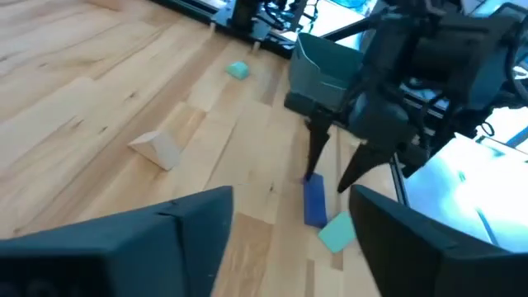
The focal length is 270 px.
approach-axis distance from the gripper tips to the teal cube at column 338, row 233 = 163 millimeters
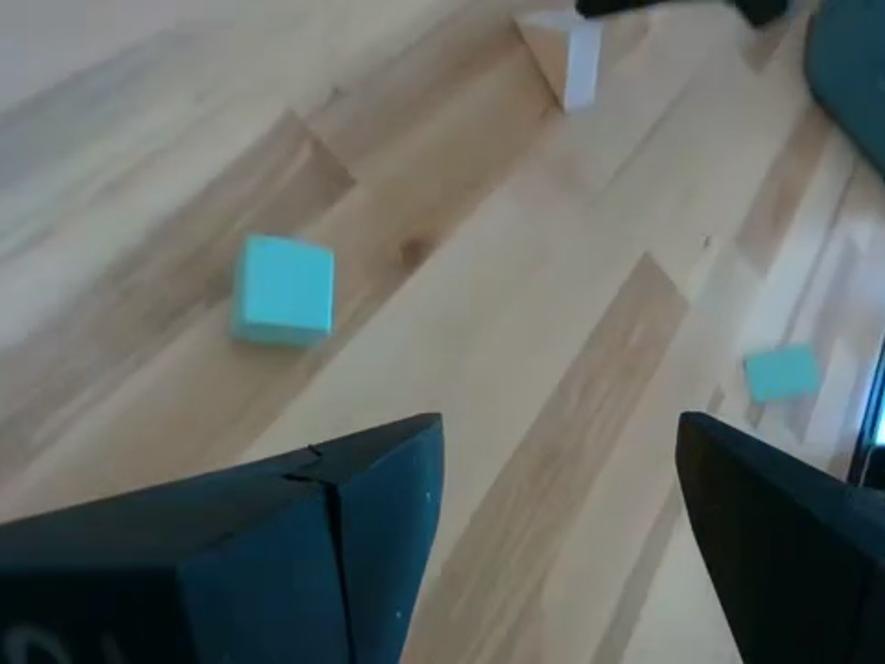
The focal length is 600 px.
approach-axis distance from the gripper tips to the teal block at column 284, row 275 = 100 millimeters
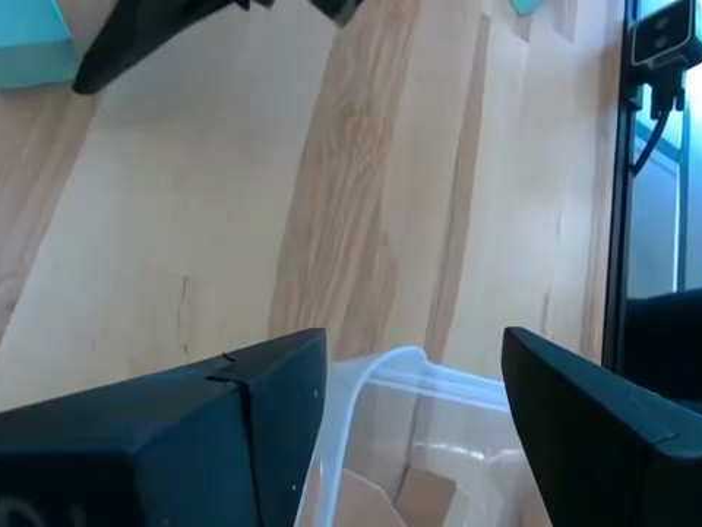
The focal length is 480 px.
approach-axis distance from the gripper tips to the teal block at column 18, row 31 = 81 millimeters
